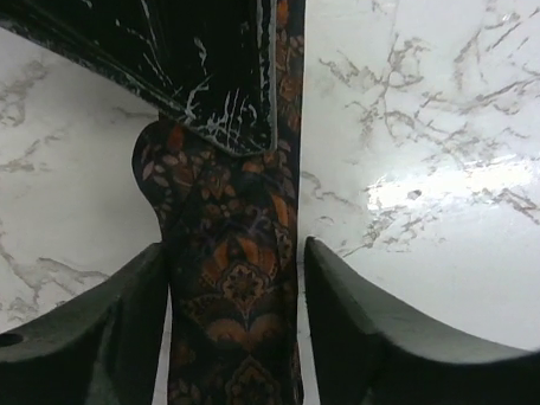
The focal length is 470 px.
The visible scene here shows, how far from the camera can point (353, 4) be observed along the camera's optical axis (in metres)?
0.137

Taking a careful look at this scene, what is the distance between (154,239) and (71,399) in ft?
0.318

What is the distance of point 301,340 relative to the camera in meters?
0.162

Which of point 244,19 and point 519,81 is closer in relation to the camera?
point 244,19

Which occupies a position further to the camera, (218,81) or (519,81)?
(519,81)

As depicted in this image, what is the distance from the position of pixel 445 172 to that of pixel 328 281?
0.202ft

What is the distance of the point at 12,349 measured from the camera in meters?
0.064

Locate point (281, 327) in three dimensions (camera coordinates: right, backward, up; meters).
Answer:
(0.003, -0.130, -0.035)

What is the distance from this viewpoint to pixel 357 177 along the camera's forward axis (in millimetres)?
149

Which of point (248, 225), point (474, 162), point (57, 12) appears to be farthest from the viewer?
point (474, 162)

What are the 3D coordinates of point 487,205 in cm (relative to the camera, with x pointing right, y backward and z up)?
(6.8, -14.9, -0.1)

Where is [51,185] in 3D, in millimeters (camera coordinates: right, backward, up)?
(-75, -155, 6)

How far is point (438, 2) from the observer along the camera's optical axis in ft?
0.447

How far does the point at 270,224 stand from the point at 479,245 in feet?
0.234

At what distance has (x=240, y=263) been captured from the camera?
0.412ft

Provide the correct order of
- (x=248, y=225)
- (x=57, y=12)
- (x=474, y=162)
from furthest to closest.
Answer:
1. (x=474, y=162)
2. (x=248, y=225)
3. (x=57, y=12)

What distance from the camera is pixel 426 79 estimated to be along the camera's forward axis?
14.1 centimetres

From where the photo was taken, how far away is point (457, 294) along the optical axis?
0.511 feet

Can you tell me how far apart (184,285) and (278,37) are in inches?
2.81

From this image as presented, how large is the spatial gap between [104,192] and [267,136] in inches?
2.67

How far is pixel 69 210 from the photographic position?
0.512ft

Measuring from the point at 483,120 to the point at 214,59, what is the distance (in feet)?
0.289

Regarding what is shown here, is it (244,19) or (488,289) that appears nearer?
(244,19)
